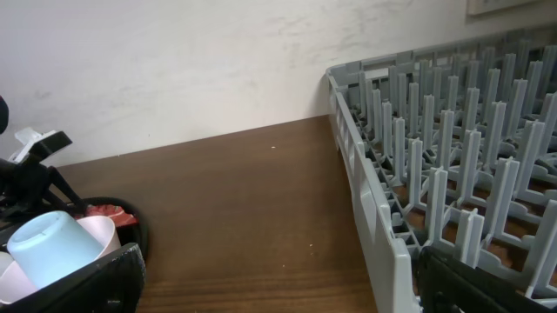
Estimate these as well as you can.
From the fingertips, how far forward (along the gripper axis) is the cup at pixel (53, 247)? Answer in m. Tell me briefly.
Close to 0.153 m.
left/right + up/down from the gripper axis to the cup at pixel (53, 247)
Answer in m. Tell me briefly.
Go 0.235 m left and 0.139 m down.
